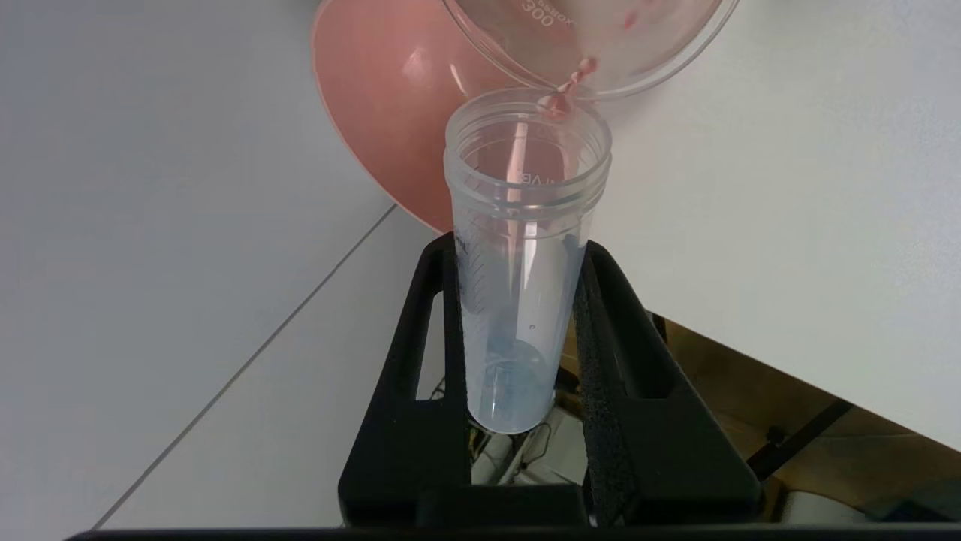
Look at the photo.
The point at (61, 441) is 0.292 m above the table.
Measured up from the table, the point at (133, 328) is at 0.223 m.
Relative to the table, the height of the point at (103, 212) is 0.188 m.
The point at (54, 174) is 0.190 m above the table.
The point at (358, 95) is 0.061 m above the table.
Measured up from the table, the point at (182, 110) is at 0.124 m.
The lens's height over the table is 0.214 m.
